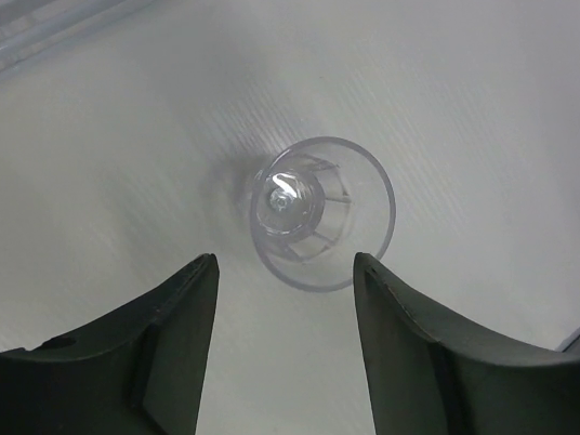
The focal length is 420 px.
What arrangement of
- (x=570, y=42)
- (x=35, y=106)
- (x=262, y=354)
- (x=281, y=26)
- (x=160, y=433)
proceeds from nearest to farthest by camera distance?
(x=160, y=433)
(x=35, y=106)
(x=281, y=26)
(x=262, y=354)
(x=570, y=42)

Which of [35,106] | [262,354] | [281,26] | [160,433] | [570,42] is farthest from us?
[570,42]

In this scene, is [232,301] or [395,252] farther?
[395,252]

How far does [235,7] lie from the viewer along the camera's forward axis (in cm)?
21.6

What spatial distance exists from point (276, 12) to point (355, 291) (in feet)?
0.521

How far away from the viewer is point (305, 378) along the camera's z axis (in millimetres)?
255

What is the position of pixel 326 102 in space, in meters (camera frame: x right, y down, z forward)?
(0.020, -0.065, 0.237)

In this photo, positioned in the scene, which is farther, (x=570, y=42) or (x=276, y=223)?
(x=570, y=42)

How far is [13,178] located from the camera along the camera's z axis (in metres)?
0.196

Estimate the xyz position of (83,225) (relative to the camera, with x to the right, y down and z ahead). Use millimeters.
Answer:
(-103, 4, 208)

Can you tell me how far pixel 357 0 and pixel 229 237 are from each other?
0.151 meters

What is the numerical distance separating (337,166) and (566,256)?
7.57 inches

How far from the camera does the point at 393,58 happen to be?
0.808 feet

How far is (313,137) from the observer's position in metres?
0.238

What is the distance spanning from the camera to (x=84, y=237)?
0.208m

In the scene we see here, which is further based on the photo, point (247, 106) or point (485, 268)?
point (485, 268)

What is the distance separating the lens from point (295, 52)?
229mm

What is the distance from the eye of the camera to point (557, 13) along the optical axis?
0.910 feet

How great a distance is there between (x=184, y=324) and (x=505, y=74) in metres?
0.264

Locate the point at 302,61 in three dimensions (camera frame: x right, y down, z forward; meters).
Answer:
(0.007, -0.086, 0.230)

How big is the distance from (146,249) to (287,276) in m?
0.079

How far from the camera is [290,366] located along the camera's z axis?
0.251 meters

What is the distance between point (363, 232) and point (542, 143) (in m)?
0.145
